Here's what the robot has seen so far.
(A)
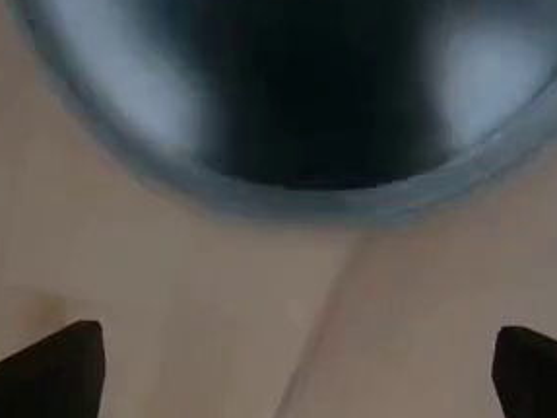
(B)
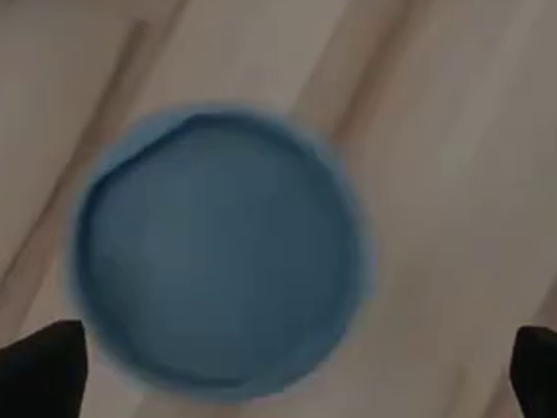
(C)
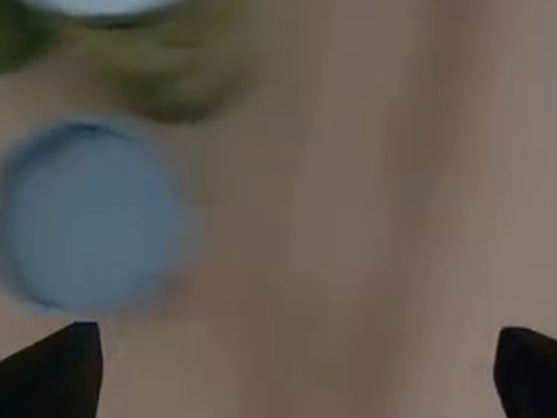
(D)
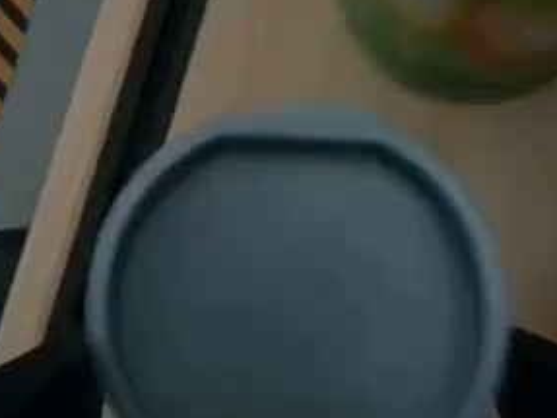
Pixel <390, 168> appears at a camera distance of 3.9 inches.
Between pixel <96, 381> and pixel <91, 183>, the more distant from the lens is pixel <91, 183>.
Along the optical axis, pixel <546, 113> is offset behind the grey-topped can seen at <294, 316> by 2.2 inches.
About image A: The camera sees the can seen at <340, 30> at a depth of 6.3 inches.
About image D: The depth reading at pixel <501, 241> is 5.8 inches.
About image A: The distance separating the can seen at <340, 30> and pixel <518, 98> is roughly 1.9 inches.
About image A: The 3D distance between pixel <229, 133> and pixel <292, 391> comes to 3.3 inches.
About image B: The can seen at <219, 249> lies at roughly 5.3 inches from the camera.
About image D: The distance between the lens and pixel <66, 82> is 43.5 inches.
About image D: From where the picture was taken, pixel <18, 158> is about 42.7 inches away.
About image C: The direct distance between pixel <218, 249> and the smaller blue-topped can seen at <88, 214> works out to 2.5 inches.
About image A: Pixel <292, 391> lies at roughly 7.6 inches from the camera.
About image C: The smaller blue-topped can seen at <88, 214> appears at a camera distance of 7.6 inches.
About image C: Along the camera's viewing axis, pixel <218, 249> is 9.6 inches out.
